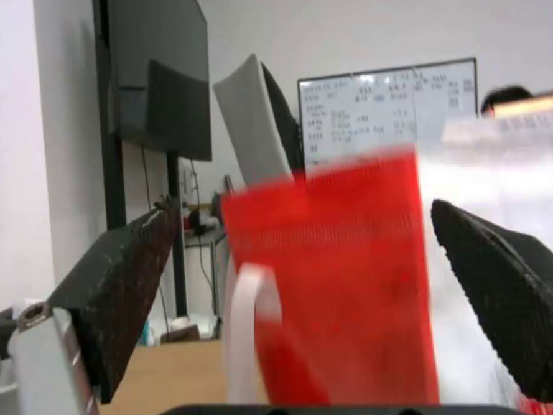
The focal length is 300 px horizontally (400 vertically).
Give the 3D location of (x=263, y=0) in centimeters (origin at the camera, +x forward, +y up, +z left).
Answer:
(272.0, 139.9, 11.7)

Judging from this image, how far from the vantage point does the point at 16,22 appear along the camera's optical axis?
2.435 ft

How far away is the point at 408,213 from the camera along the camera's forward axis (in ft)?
0.474

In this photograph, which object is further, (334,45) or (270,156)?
(334,45)

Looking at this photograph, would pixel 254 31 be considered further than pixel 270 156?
Yes

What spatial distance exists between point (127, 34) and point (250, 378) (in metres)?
0.847

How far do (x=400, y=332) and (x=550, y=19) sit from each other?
3720 mm

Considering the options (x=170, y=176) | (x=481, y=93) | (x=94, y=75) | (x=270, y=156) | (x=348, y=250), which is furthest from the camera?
(x=481, y=93)

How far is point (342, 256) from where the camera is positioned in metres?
0.160

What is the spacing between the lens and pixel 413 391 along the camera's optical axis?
0.147 m

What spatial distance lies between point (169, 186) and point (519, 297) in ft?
4.736

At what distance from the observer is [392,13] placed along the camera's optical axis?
2.693 metres

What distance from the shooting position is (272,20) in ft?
8.948

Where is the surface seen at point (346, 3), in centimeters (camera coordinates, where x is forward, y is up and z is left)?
(269.9, 137.9, -63.3)

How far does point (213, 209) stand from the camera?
2.656 metres

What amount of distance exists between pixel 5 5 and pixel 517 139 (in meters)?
1.054

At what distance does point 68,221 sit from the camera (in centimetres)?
83.3

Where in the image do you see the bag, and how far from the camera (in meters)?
[355, 276], 0.157 meters
